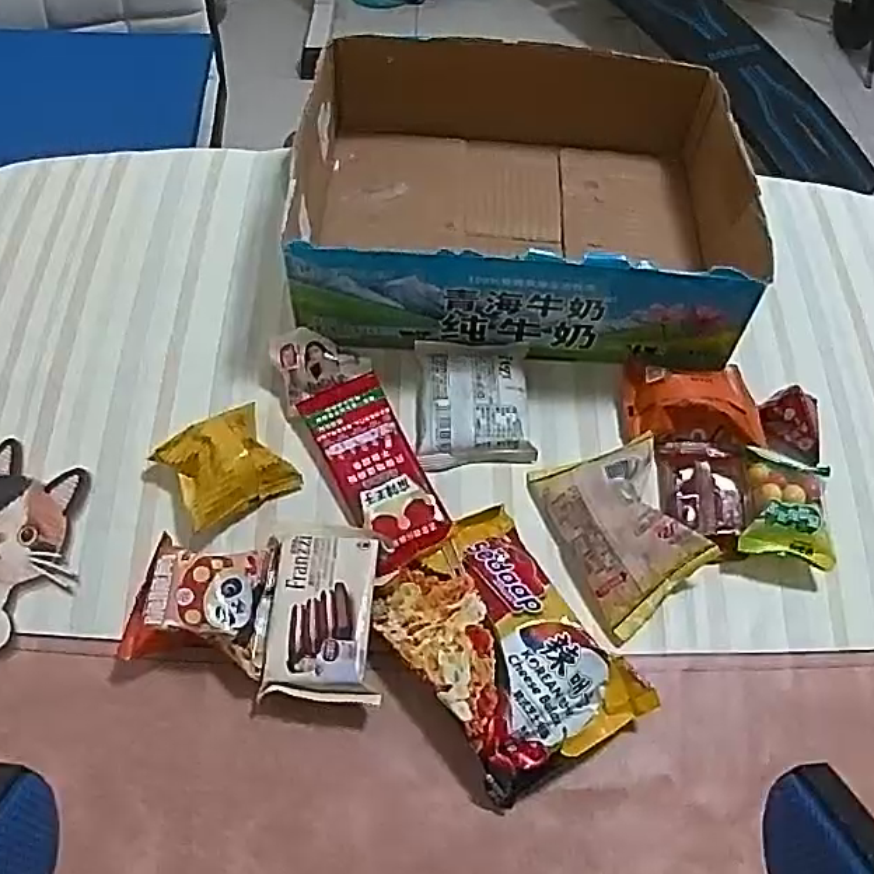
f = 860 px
How far should the jaws open to grab the white packet @ 468,391?
A: 13.5 cm B: 7.1 cm
B: 7.1 cm
Can you tell how far the cardboard box is from the camera?
A: 234.7 cm B: 125.0 cm C: 66.6 cm D: 440.6 cm
C: 66.6 cm
If you measured from the camera, would the small red packet @ 335,397 or the ramen packet @ 475,618 be closer?
A: the small red packet B: the ramen packet
B: the ramen packet
